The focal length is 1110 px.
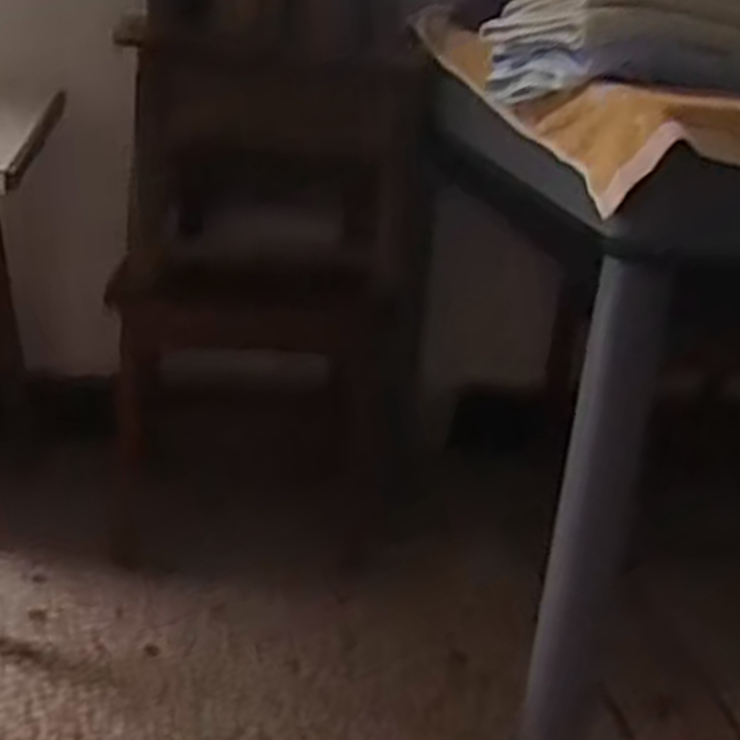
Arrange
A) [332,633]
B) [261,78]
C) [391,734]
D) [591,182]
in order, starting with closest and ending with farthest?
[591,182]
[391,734]
[332,633]
[261,78]

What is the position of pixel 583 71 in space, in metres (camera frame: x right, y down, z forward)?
(0.195, -0.274, 1.007)

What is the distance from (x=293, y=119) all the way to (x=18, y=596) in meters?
0.823

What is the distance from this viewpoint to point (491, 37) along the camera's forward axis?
114.5 cm

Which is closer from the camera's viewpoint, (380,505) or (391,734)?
(391,734)

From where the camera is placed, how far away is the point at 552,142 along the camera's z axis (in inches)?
41.89

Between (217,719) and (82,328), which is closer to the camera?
(217,719)

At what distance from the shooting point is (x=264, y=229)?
6.185 feet

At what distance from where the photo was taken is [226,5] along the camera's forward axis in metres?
1.734

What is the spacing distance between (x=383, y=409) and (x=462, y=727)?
2.260ft

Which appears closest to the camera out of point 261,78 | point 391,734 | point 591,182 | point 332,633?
point 591,182

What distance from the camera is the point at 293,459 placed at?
2038 mm

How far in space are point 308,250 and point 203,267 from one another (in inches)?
8.22

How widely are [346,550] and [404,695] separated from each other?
0.610 metres

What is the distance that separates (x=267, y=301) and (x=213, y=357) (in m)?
0.171

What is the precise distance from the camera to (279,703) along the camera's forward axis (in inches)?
54.64

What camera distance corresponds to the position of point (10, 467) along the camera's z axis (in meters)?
1.637

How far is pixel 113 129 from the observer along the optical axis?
1.895m

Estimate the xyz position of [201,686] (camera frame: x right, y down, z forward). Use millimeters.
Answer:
(-212, 399, 1428)

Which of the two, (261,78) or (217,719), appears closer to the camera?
(217,719)

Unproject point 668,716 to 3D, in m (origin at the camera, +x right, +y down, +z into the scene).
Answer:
(0.362, 0.420, 1.343)

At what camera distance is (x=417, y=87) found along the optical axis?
1.716m

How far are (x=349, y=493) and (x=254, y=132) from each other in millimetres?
651
